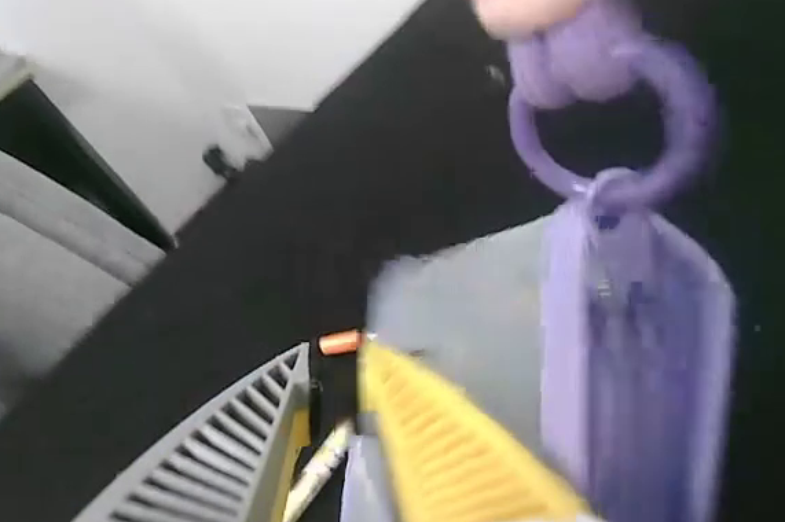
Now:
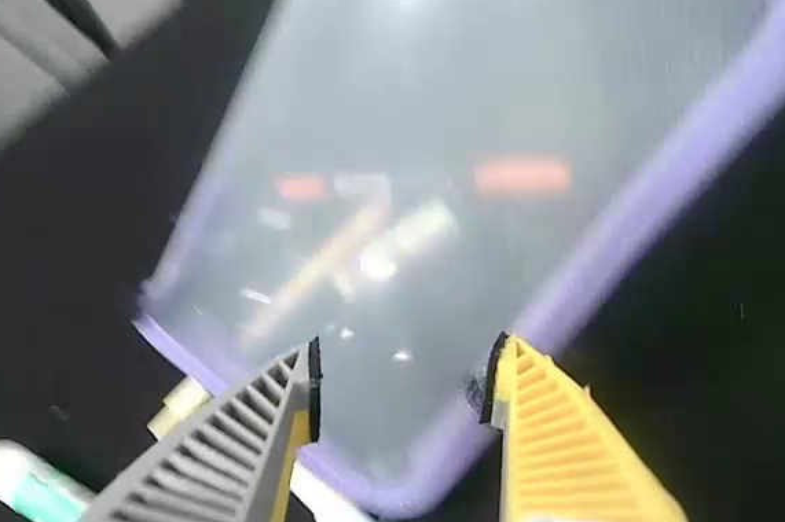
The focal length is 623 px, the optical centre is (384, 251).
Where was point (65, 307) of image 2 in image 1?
hidden
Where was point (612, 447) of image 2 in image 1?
on the gripper
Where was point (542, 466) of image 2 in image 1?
on the gripper
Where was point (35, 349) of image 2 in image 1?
out of view
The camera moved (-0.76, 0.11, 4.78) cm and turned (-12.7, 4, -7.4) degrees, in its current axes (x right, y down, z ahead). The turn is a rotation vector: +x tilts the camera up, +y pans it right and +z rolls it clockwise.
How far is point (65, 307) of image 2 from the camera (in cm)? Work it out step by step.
Match in image 1: hidden, so can't triangulate
Depth by eye ≈ 37.0 cm
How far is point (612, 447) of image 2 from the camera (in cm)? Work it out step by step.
Match in image 1: it moves with the camera, so can't triangulate
Depth by eye ≈ 9.7 cm
